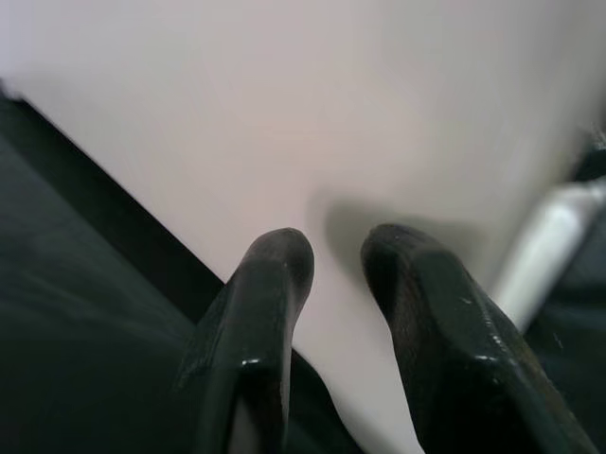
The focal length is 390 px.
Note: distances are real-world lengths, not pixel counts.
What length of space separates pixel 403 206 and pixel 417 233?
0.045 ft

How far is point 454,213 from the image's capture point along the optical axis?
0.09m

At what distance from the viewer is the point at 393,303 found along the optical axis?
8.0 centimetres

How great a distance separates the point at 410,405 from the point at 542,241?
0.165ft

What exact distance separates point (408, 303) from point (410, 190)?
34 mm

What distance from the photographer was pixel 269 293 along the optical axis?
0.219 ft

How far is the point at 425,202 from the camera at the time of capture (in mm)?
94

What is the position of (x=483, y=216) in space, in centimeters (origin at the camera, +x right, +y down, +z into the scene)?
(4.1, -0.2, 9.0)

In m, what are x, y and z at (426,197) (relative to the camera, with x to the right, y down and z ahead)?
(0.029, -0.007, 0.093)

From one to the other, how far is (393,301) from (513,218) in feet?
0.12

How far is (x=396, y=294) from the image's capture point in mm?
77

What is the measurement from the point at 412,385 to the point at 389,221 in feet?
0.14

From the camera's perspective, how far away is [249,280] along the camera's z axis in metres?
0.07

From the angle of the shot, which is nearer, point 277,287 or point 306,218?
point 277,287

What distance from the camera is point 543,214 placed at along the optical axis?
3.41 inches

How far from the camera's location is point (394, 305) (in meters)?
0.08

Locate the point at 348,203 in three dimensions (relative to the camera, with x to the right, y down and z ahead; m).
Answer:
(0.012, -0.006, 0.108)

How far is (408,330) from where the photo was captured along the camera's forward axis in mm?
71

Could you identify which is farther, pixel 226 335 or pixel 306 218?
pixel 306 218
